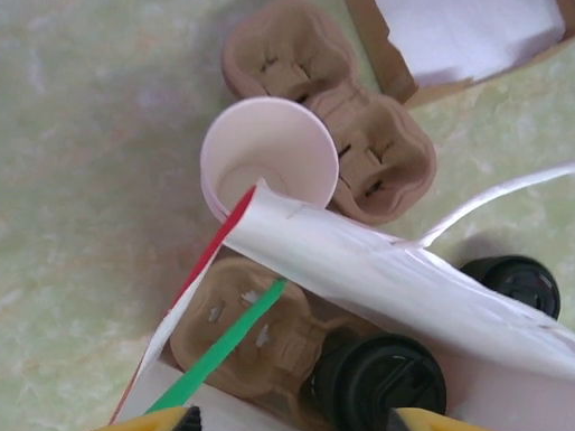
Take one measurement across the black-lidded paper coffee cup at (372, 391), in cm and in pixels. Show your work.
Actual size ≈ 8.4 cm
Endpoints: (331, 425), (425, 349)
Size in pixels = √((425 − 331)² + (425 − 349)²) = 121 px
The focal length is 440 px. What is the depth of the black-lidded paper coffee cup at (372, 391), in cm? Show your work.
Depth = focal length × actual size ÷ size in pixels = 440 × 8.4 ÷ 121 = 30.5 cm
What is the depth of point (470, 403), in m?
0.307
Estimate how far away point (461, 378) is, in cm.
32.5
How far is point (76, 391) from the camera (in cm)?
38.2
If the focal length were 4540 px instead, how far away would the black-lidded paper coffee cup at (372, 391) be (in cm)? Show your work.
Depth = focal length × actual size ÷ size in pixels = 4540 × 8.4 ÷ 121 = 315.2 cm
